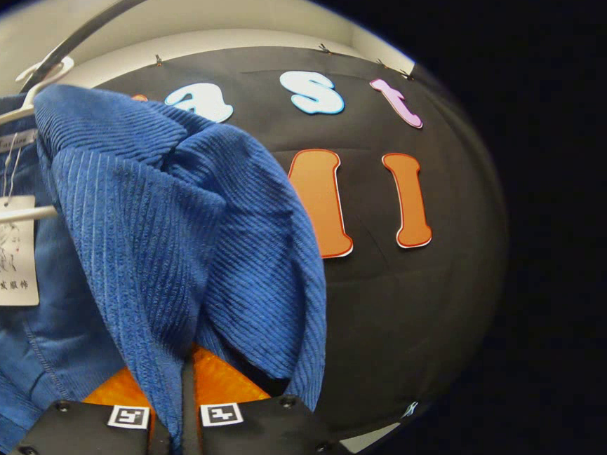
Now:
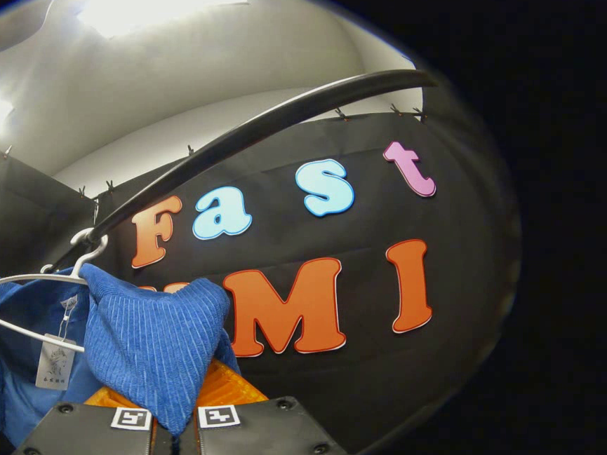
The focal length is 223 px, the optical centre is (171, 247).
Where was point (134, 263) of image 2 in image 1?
hidden
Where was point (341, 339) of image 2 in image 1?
[348, 244]
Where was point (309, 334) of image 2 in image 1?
hidden
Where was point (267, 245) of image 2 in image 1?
[253, 132]
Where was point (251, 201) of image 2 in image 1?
[231, 95]
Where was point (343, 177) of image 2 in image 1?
[331, 88]
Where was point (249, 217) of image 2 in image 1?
[230, 107]
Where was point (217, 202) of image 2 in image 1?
[190, 96]
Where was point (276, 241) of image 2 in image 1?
[264, 131]
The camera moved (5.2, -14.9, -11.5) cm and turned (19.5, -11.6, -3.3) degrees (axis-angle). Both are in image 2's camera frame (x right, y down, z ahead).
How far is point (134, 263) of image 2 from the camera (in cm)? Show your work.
Match in image 1: hidden, so can't triangulate
Depth by eye ≈ 98.3 cm
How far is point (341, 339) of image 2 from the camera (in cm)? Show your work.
Match in image 1: (348, 244)
Lens distortion: too large to triangulate
Depth by eye ≈ 43.3 cm
